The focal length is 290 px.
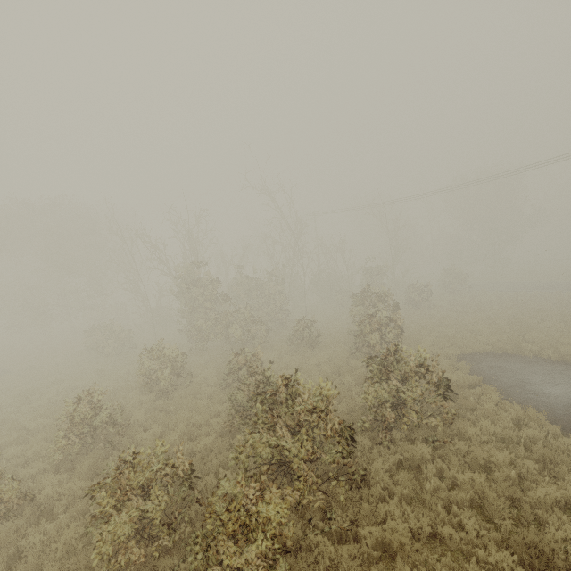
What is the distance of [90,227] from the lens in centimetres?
2922

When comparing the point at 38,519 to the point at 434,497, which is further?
the point at 38,519

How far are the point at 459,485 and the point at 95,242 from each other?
1337 inches

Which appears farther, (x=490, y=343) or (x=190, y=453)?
(x=490, y=343)

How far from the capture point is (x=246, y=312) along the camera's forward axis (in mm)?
18422

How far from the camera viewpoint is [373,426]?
9.30 m

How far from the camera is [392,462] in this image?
773cm

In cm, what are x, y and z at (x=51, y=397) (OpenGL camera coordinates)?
(-1182, -565, -1441)

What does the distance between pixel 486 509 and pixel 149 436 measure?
31.8 ft

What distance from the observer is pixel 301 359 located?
53.4ft

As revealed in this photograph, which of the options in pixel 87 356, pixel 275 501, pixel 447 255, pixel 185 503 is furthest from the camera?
pixel 447 255

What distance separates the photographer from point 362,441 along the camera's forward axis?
858 centimetres

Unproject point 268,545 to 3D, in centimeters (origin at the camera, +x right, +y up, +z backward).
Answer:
(-27, -406, -446)

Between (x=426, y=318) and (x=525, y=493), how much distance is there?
54.7 feet

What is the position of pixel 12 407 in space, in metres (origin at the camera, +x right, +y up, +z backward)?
(-13.20, -5.90, -13.83)

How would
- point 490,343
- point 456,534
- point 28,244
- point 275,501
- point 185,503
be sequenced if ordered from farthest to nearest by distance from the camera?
point 28,244 → point 490,343 → point 185,503 → point 456,534 → point 275,501

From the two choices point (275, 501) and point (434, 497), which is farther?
point (434, 497)

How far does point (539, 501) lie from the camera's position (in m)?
6.19

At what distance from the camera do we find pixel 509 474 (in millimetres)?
6895

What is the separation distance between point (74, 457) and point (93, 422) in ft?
3.91
